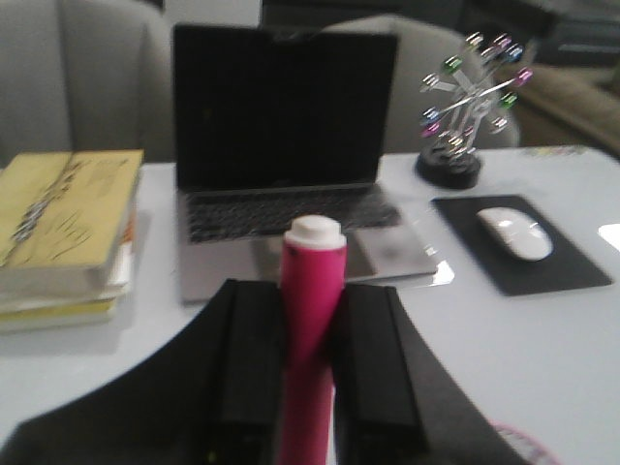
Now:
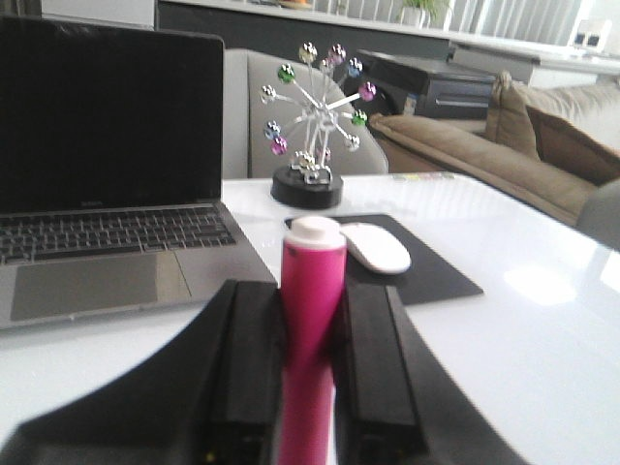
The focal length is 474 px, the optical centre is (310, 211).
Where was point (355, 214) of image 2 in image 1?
[489, 195]
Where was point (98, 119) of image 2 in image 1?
[290, 115]
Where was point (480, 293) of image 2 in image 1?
[612, 282]
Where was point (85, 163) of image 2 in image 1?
[278, 150]
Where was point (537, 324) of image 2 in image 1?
out of view
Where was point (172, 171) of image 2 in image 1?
[341, 156]
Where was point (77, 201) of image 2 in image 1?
[269, 180]
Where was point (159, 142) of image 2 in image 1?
[333, 132]
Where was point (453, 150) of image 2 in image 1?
[576, 107]
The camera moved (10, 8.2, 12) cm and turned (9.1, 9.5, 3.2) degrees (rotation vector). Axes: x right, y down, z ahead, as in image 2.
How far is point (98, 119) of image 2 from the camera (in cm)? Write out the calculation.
Match in image 1: (290, 115)
Lens distortion: small
With the camera's turn undone = (290, 115) rotated by (-9.1, -9.5, -3.2) degrees = (208, 194)
Parallax in x = 208 - 98 = 110 px
Pixels from centre = 208 - 310 = -102 px
Depth = (focal length * move right - pixels from centre * move ahead) / parallax = (474 * 10 - (-102) * 12) / 110 = (4740 - (-1224)) / 110 = 5964 / 110 = 54.2 cm
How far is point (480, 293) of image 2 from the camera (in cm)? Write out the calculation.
Match in image 1: (612, 282)
Lens distortion: small
With the camera's turn undone = (612, 282) rotated by (-9.1, -9.5, -3.2) degrees = (524, 338)
Parallax in y = 338 - 293 = 45 px
Pixels from centre = 338 - 211 = 127 px
Depth = (focal length * move down - pixels from centre * move ahead) / parallax = (474 * 8.2 - 127 * 12) / 45 = (3886.8 - 1524) / 45 = 2362.8 / 45 = 52.5 cm
